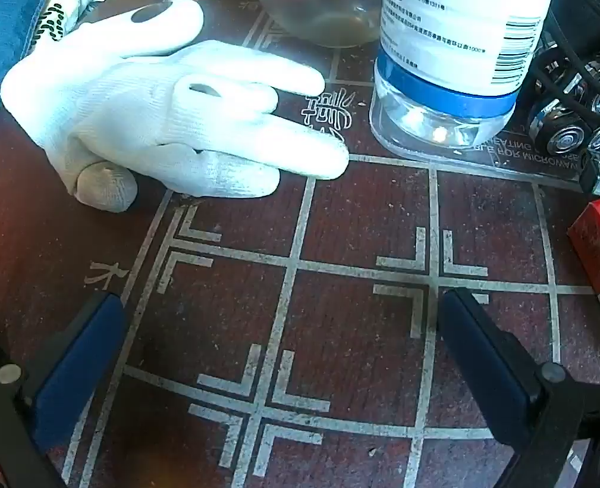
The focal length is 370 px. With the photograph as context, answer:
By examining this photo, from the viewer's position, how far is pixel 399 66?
13.7cm

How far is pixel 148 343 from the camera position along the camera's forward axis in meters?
0.14

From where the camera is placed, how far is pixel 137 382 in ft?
0.44

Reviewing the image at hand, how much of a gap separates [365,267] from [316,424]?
67mm

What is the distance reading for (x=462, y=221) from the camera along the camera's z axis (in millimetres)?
158

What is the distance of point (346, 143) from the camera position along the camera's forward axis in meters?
0.18

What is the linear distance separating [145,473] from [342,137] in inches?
7.15

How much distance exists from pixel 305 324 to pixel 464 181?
0.10 m

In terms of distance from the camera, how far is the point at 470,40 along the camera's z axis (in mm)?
108

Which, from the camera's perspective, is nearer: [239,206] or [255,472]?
[255,472]

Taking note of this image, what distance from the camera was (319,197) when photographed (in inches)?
6.67

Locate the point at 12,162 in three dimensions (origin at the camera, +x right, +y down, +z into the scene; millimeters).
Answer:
(-206, -52, 200)

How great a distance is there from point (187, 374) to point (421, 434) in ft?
0.30

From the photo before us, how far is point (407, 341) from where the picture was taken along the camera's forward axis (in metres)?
0.14

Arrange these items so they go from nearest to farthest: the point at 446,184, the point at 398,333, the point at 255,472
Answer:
the point at 255,472 < the point at 398,333 < the point at 446,184

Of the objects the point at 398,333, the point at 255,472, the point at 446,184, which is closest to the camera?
the point at 255,472

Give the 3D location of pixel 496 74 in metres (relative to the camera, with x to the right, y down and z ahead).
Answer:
(0.079, -0.063, 0.118)

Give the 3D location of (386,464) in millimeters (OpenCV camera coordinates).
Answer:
(33, 82, 115)

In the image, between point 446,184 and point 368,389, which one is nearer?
point 368,389

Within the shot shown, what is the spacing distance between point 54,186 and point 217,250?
12.0 cm

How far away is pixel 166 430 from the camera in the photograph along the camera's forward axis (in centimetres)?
12.4

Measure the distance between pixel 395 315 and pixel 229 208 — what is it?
89 millimetres
